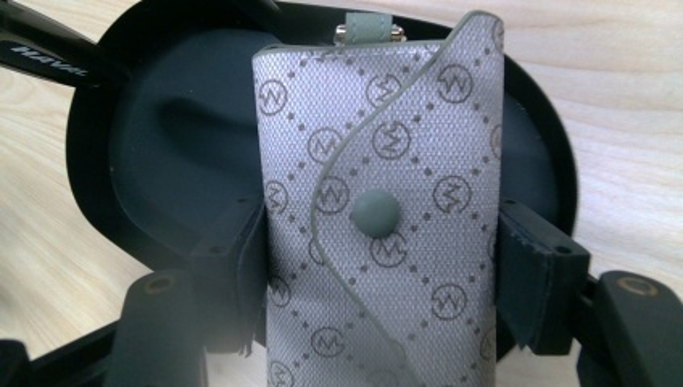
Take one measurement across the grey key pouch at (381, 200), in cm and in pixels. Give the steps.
Real size ≈ 5.5 cm
Edges: (265, 205), (497, 197)
Size in the image = √((497 − 265)² + (205 − 197)²) = 232 px
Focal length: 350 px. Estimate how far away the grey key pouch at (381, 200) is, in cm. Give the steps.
Depth = focal length × real size ÷ size in the image = 350 × 5.5 ÷ 232 = 8.3 cm
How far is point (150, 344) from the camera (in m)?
0.051
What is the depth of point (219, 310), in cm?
6.9
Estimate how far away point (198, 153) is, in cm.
21.8
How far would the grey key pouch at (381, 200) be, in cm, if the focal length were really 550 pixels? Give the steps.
Depth = focal length × real size ÷ size in the image = 550 × 5.5 ÷ 232 = 13.0 cm
